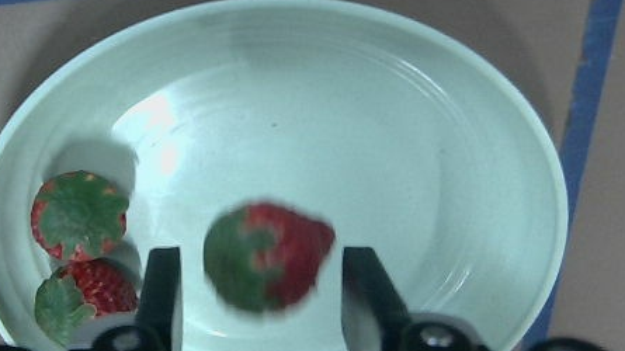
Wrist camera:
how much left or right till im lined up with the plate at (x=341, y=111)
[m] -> Close to 0.027 m to the right.
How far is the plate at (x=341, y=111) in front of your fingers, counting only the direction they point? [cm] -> Roughly 6.0 cm.
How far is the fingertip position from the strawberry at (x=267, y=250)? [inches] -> Something like 0.4 in.
